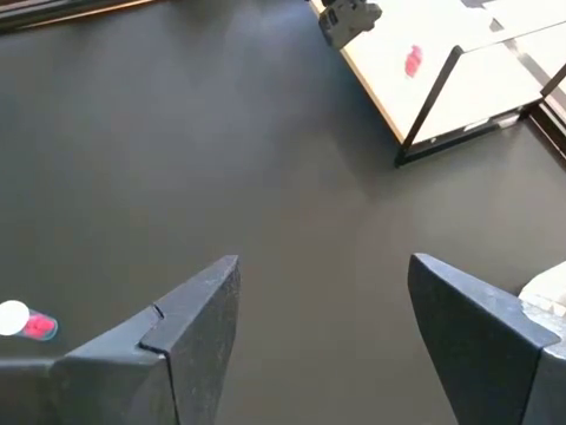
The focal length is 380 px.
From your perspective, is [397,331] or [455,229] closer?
[397,331]

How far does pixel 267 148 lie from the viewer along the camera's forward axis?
1.555 ft

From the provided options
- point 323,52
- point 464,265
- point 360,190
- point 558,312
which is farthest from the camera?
point 323,52

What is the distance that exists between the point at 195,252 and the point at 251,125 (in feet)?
0.583

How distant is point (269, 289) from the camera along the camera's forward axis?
39.7cm

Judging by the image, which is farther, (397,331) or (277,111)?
(277,111)

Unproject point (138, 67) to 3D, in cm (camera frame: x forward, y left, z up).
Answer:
(53.0, 19.6, 19.7)

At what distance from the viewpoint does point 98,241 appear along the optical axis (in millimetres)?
418

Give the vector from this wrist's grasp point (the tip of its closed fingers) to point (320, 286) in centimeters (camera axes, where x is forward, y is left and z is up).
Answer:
(29.0, -2.4, -5.8)

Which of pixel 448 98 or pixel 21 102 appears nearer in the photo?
pixel 448 98

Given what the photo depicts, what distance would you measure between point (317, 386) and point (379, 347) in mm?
71

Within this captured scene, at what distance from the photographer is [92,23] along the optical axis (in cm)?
56.8

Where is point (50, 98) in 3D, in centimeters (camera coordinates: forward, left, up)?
(50.3, 29.9, 14.6)

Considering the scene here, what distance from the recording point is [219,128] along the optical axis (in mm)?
486

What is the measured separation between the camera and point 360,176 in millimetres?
458

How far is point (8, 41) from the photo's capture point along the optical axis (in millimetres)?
546

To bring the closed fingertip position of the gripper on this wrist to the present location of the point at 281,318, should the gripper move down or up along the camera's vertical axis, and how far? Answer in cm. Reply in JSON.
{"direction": "down", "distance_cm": 8.7}

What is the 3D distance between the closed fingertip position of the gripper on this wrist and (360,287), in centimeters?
30.3

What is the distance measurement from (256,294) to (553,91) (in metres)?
0.469

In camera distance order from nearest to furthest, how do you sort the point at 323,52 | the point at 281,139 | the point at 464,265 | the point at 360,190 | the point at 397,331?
the point at 397,331
the point at 464,265
the point at 360,190
the point at 281,139
the point at 323,52

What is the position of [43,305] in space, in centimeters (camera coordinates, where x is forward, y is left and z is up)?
(38.7, 23.7, -9.2)

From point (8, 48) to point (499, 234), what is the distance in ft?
2.239

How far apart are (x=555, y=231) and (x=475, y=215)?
0.094 m

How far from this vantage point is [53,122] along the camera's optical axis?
1.593 feet

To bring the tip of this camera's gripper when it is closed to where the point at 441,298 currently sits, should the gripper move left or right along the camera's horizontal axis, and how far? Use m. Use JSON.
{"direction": "right", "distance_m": 0.022}

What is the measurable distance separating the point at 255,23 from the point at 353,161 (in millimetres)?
275

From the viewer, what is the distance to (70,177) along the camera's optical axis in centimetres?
45.1
